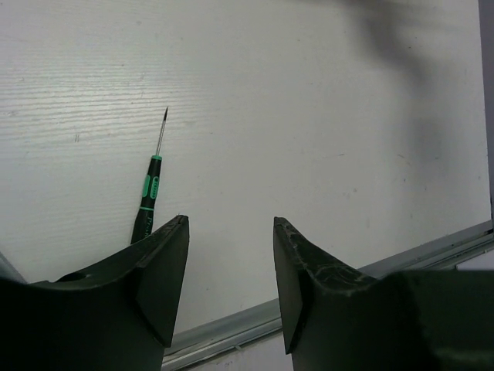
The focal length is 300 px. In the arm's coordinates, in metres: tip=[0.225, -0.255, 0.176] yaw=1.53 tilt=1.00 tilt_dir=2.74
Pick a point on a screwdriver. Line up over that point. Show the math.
Screwdriver: at (143, 226)
Spot straight below the gripper: (157, 208)
Offset right in the image ≈ -0.015 m
Offset up in the image ≈ -0.016 m
Image right, in the arm's axes = (cos(yaw), sin(yaw)) = (cos(1.53), sin(1.53)) = (0.041, 0.999)
Image up, in the arm's axes = (-sin(yaw), cos(yaw)) = (-0.999, 0.041)
Move = offset right × image right + offset up × image up = -0.015 × (0.041, 0.999) + (-0.016) × (-0.999, 0.041) = (0.015, -0.016) m
Target = tip + move = (0.225, -0.255) + (0.015, -0.016) = (0.240, -0.271) m
Length of the move = √(0.015² + (-0.016)²) = 0.022 m
Lined up before the move (within 0.02 m)? 0.022 ≥ 0.02, so no
